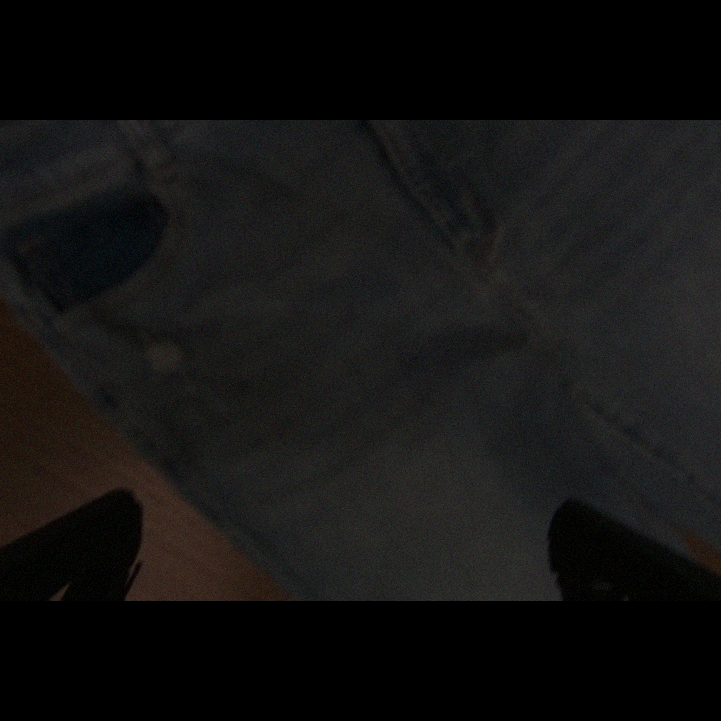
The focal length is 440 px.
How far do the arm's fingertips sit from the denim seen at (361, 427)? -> 16.2 cm.
